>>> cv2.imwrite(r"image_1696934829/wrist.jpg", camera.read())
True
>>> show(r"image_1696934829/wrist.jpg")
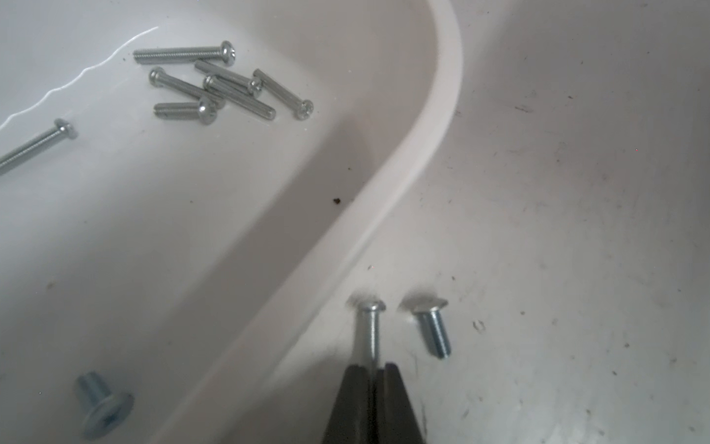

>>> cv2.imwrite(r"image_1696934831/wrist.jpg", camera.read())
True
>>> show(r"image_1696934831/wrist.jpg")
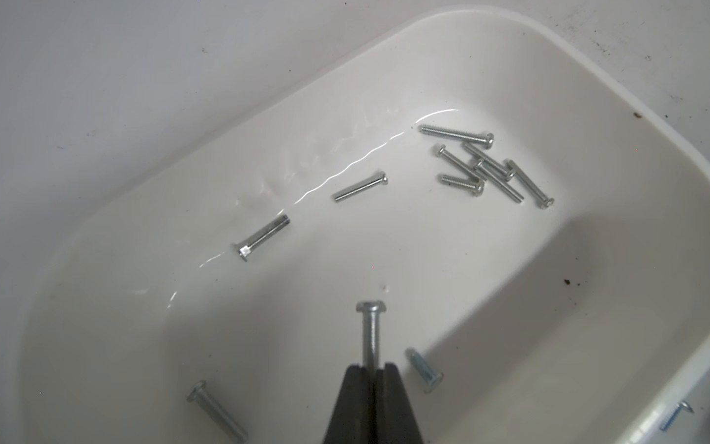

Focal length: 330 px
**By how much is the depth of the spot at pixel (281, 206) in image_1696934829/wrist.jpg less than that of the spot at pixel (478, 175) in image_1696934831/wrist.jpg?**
6.8 cm

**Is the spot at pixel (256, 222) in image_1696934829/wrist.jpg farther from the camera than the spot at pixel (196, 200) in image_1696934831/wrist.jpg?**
nope

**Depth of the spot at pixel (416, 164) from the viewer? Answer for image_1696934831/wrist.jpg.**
around 19.8 cm

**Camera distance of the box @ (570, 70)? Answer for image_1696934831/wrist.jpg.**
around 14.2 cm

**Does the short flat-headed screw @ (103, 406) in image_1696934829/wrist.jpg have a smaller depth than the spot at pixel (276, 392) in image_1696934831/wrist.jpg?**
yep

